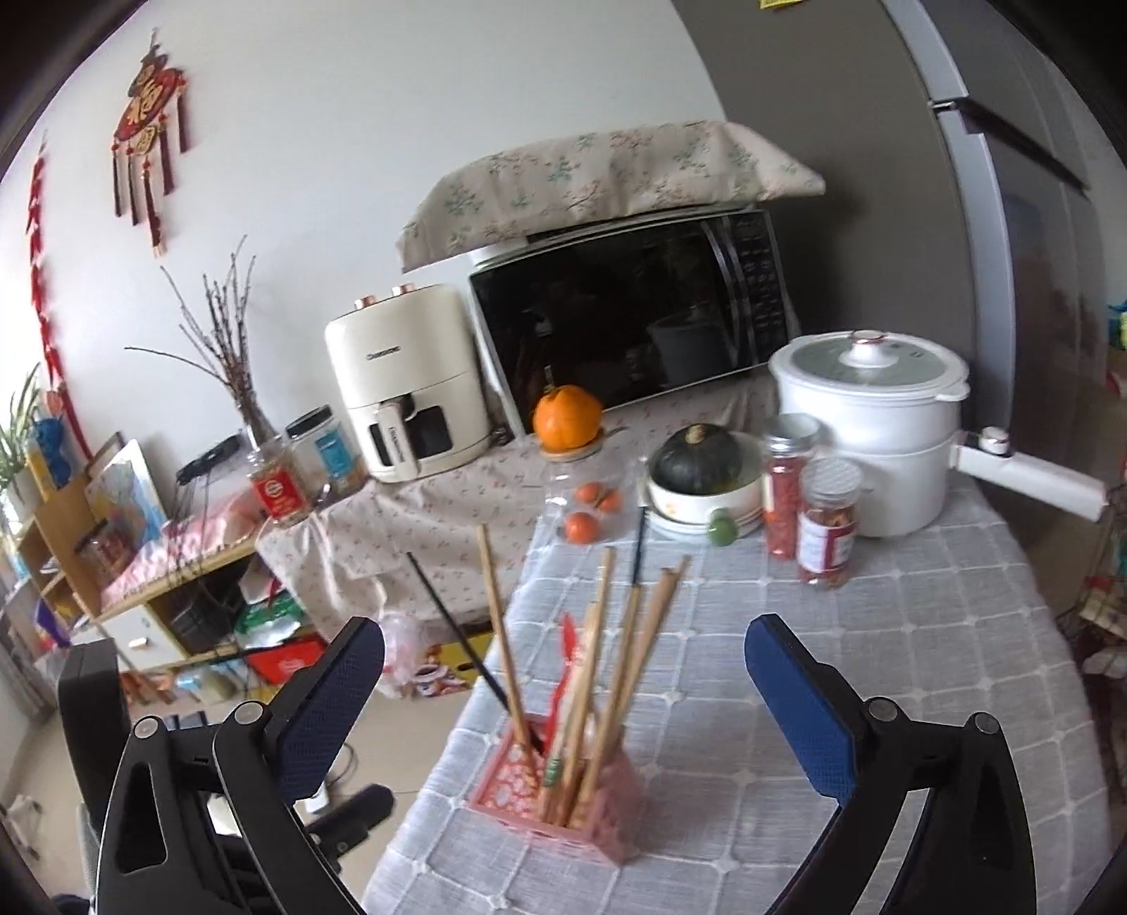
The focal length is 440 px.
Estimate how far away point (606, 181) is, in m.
0.439
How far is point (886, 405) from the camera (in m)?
0.302
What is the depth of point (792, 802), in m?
0.216
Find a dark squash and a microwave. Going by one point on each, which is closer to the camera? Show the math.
Dark squash: pixel (702, 459), depth ≈ 46.4 cm
Microwave: pixel (655, 303), depth ≈ 54.5 cm
Comparison: 46.4 < 54.5
Closer: dark squash
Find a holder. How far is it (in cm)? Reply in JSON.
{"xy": [506, 795], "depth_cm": 22.3}
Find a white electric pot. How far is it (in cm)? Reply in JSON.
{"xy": [886, 395], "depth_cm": 29.8}
